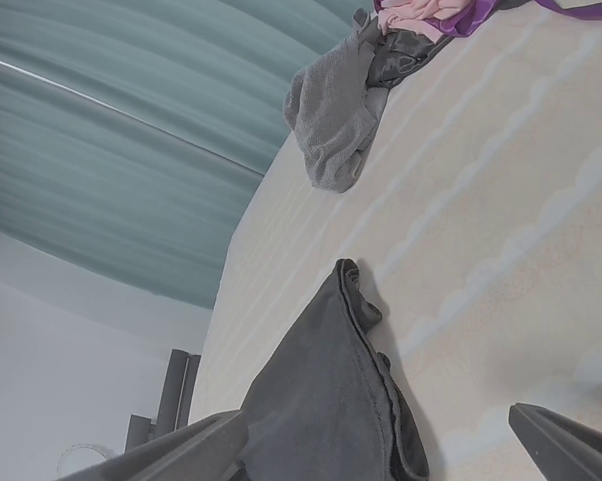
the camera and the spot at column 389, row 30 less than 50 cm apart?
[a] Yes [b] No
a

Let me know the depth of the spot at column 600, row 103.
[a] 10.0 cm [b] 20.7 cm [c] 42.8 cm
a

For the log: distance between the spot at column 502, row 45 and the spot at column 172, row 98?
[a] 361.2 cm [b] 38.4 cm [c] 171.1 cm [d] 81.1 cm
c

